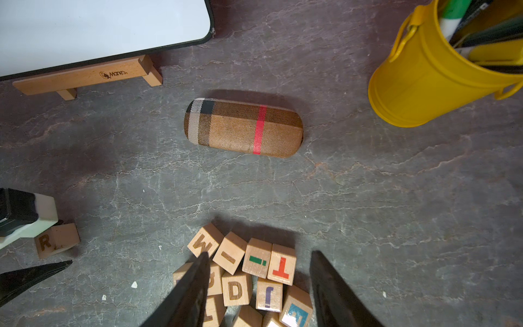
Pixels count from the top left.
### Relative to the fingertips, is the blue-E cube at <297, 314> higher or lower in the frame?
lower

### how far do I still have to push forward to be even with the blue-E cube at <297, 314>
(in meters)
about 0.049 m

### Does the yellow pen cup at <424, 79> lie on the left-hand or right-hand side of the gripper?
right

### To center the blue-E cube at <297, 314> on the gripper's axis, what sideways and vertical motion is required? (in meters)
right 0.043 m; down 0.146 m

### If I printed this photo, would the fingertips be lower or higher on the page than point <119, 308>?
higher

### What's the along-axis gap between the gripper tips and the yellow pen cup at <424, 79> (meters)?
about 0.120 m

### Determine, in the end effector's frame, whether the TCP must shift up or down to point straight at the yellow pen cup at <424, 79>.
up

